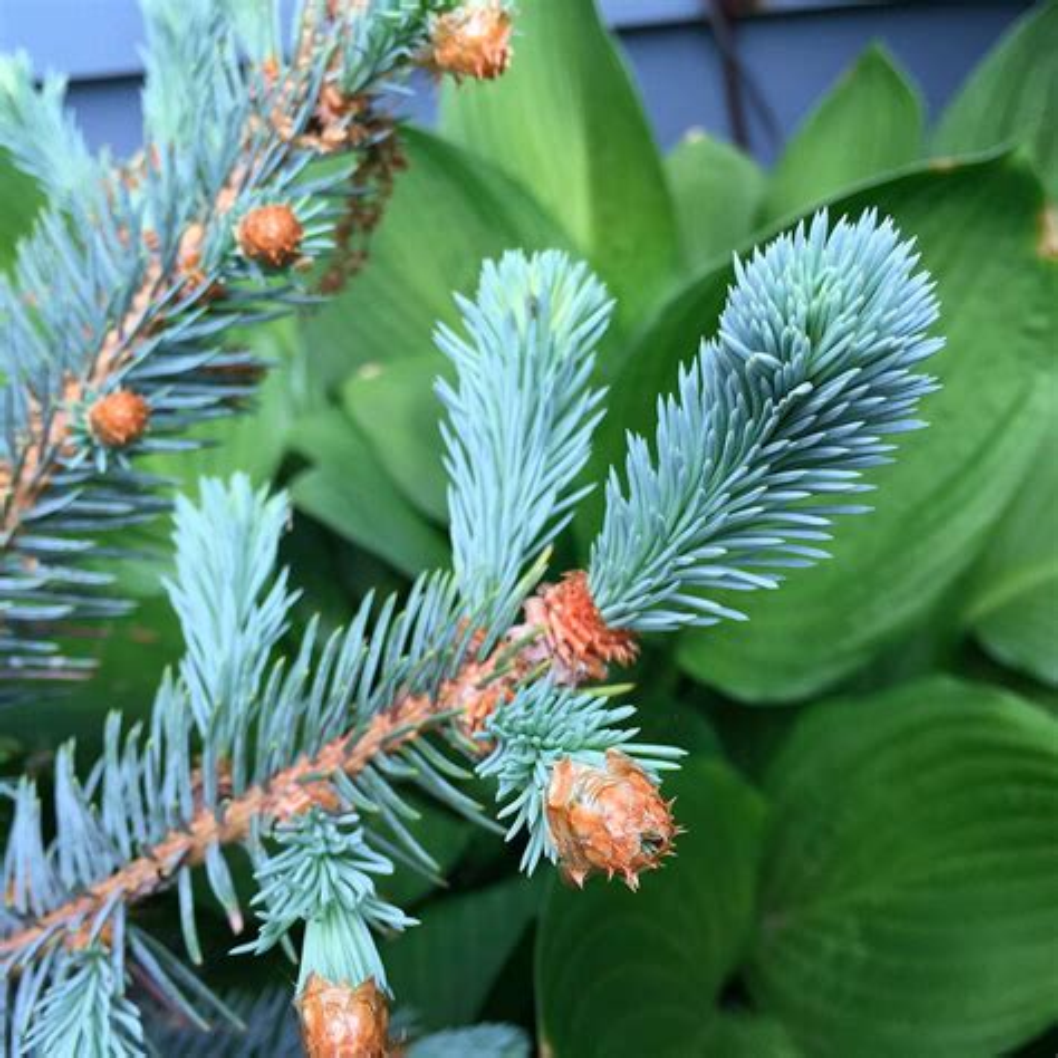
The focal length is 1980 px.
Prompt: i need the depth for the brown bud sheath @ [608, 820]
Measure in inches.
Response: The brown bud sheath @ [608, 820] sits about 7.1in away.

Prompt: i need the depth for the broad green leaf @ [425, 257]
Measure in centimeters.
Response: 36.3cm, roughly.

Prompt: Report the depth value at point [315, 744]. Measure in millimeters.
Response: That's 213mm.

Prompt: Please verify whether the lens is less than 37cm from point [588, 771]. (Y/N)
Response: Y.

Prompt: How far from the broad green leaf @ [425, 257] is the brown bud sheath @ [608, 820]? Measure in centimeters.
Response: It's about 20.0cm.

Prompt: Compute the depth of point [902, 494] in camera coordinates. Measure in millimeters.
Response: The depth is 327mm.

